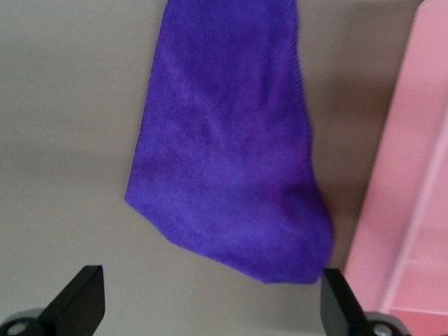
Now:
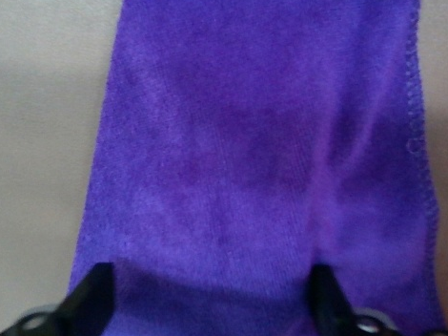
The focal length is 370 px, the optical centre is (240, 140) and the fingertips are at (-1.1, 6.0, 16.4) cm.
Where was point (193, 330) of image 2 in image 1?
[194, 187]
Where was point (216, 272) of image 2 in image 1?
[204, 157]
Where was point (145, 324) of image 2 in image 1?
[170, 184]
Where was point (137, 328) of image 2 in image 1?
[167, 187]
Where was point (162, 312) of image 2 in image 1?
[179, 178]
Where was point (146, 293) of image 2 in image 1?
[171, 169]
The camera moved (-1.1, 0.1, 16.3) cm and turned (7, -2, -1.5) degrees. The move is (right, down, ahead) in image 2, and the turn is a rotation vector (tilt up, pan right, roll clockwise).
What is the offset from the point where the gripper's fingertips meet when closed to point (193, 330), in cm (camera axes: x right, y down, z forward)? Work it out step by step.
In image 1: (194, 187)
Lens distortion: small
With the camera's turn undone = (194, 187) rotated by (-7, 2, 1.5) degrees = (204, 233)
Shift in y = 233 - 330 = -97 px
Pixels from centre = 233 - 140 = 93 px
Depth = (focal length * move down - pixels from centre * move ahead) / shift = (370 * 0.1 - 93 * 16.3) / (-97) = (37 - 1515.9) / (-97) = -1478.9 / (-97) = 15.2 cm
Right of the camera = (x - centre x) * depth / focal length = (193 - 240) * 15.2 / 370 = -1.9 cm
Down from the camera = (y - centre y) * depth / focal length = (330 - 140) * 15.2 / 370 = 7.8 cm
Offset = (right, down, depth) - fingertips = (-1.9, 7.8, 15.2) - (-1.1, 6.0, 16.4) = (-0.8, 1.8, -1.2) cm
Would closing now pinch that exact spot? maybe
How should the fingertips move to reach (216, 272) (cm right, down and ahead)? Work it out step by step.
In image 1: (204, 157)
Lens distortion: small
With the camera's turn undone = (204, 157) rotated by (-7, 2, 1.5) degrees = (216, 202)
Shift in y = 202 - 272 = -70 px
Pixels from centre = 202 - 140 = 62 px
Depth = (focal length * move down - pixels from centre * move ahead) / shift = (370 * 0.1 - 62 * 16.3) / (-70) = (37 - 1010.6) / (-70) = -973.6 / (-70) = 13.9 cm
Right of the camera = (x - centre x) * depth / focal length = (216 - 240) * 13.9 / 370 = -0.9 cm
Down from the camera = (y - centre y) * depth / focal length = (272 - 140) * 13.9 / 370 = 5.0 cm
Offset = (right, down, depth) - fingertips = (-0.9, 5.0, 13.9) - (-1.1, 6.0, 16.4) = (0.2, -1.0, -2.5) cm
Would closing now pinch that exact spot? maybe
